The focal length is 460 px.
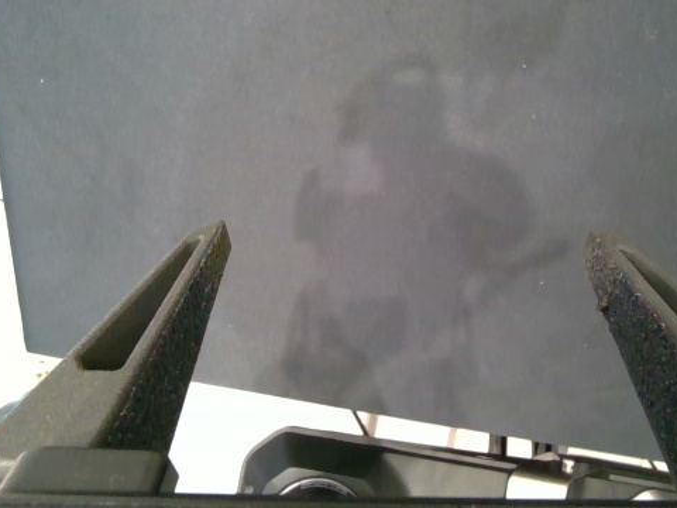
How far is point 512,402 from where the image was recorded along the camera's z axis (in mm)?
324

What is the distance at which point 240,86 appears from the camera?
0.905ft

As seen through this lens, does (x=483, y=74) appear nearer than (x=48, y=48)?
Yes

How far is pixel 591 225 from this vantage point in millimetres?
275

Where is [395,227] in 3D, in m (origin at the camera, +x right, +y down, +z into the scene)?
(0.037, -0.017, 0.293)

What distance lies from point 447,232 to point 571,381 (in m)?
0.143

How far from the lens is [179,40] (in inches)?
10.69

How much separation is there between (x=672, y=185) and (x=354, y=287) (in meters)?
0.205

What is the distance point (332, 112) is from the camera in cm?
27.4

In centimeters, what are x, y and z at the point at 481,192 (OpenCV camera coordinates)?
(8.9, -3.8, 27.7)

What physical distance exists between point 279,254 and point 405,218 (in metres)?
0.087

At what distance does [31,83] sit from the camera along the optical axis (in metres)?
0.292

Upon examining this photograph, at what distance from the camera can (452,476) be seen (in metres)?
0.406

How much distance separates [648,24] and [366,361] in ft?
0.877

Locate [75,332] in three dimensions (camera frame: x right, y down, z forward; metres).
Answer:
(-0.194, 0.058, 0.351)

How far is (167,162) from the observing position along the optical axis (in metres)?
0.298

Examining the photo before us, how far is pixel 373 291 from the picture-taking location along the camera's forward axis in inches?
12.19

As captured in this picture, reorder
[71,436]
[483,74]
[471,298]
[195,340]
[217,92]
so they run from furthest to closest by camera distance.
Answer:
[471,298] > [217,92] > [483,74] > [195,340] > [71,436]

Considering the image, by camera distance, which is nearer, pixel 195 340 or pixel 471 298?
pixel 195 340

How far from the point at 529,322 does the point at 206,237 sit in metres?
0.250

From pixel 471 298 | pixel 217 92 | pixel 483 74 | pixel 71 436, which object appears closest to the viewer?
pixel 71 436

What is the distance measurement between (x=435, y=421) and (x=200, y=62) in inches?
11.44
